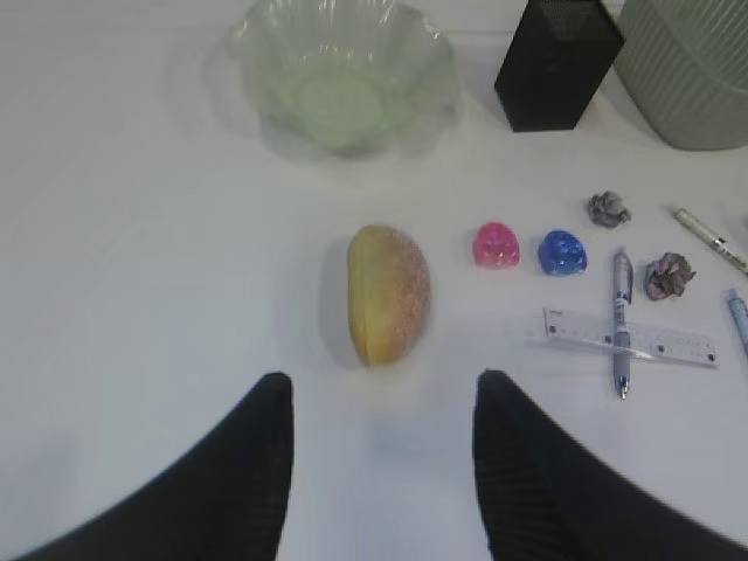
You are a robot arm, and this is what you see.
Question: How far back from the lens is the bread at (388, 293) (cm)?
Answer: 40.0 cm

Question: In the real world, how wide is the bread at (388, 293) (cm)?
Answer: 5.9 cm

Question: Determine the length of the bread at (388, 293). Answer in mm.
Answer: 107 mm

